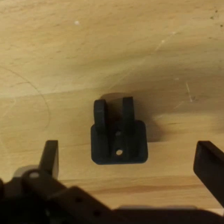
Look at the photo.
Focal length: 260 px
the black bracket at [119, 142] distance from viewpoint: 0.186 metres
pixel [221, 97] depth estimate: 0.183 metres
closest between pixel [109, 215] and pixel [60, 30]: pixel [109, 215]
